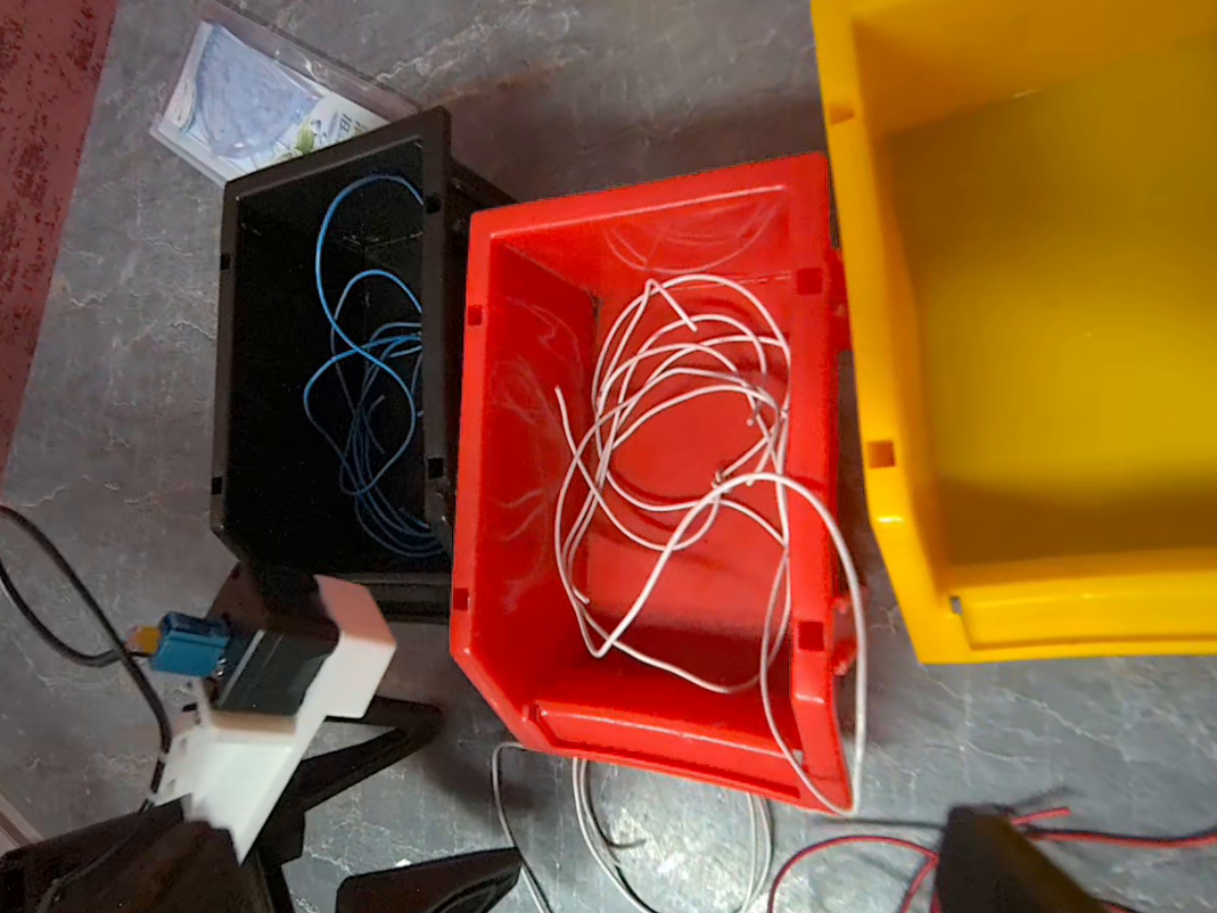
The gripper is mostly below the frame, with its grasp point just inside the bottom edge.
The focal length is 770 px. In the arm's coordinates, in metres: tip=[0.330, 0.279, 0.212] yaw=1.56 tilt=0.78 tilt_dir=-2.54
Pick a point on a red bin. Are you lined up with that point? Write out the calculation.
Red bin: at (564, 260)
Going straight down, the gripper lands at: (809, 704)
Gap right in the picture ~ -0.088 m
Gap up in the picture ~ 0.135 m
Picture right, in the arm's axes = (cos(yaw), sin(yaw)) = (cos(1.56), sin(1.56)) = (0.011, 1.000)
Picture up, in the arm's axes = (-sin(yaw), cos(yaw)) = (-1.000, 0.011)
Move = gap right * picture right + gap up * picture up = -0.088 * (0.011, 1.000) + 0.135 * (-1.000, 0.011) = (-0.136, -0.087) m
Goal = tip + move = (0.330, 0.279) + (-0.136, -0.087) = (0.194, 0.192) m
Length of the move = sqrt((-0.136)**2 + (-0.087)**2) = 0.161 m
Lined up (within 0.02 m)? 0.161 >= 0.02, so no
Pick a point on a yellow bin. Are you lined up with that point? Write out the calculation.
Yellow bin: at (1209, 411)
Going straight down, the gripper lands at: (809, 704)
Gap right in the picture ~ 0.101 m
Gap up in the picture ~ 0.076 m
Picture right, in the arm's axes = (cos(yaw), sin(yaw)) = (cos(1.56), sin(1.56)) = (0.011, 1.000)
Picture up, in the arm's axes = (-sin(yaw), cos(yaw)) = (-1.000, 0.011)
Move = gap right * picture right + gap up * picture up = 0.101 * (0.011, 1.000) + 0.076 * (-1.000, 0.011) = (-0.075, 0.102) m
Goal = tip + move = (0.330, 0.279) + (-0.075, 0.102) = (0.255, 0.381) m
Length of the move = sqrt((-0.075)**2 + 0.102**2) = 0.127 m
Lined up (within 0.02 m)? 0.127 >= 0.02, so no
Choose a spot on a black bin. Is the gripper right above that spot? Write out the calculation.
Black bin: at (284, 516)
Going straight down, the gripper lands at: (809, 704)
Gap right in the picture ~ -0.230 m
Gap up in the picture ~ 0.050 m
Picture right, in the arm's axes = (cos(yaw), sin(yaw)) = (cos(1.56), sin(1.56)) = (0.011, 1.000)
Picture up, in the arm's axes = (-sin(yaw), cos(yaw)) = (-1.000, 0.011)
Move = gap right * picture right + gap up * picture up = -0.230 * (0.011, 1.000) + 0.050 * (-1.000, 0.011) = (-0.053, -0.229) m
Goal = tip + move = (0.330, 0.279) + (-0.053, -0.229) = (0.277, 0.050) m
Length of the move = sqrt((-0.053)**2 + (-0.229)**2) = 0.235 m
Lined up (within 0.02 m)? 0.235 >= 0.02, so no
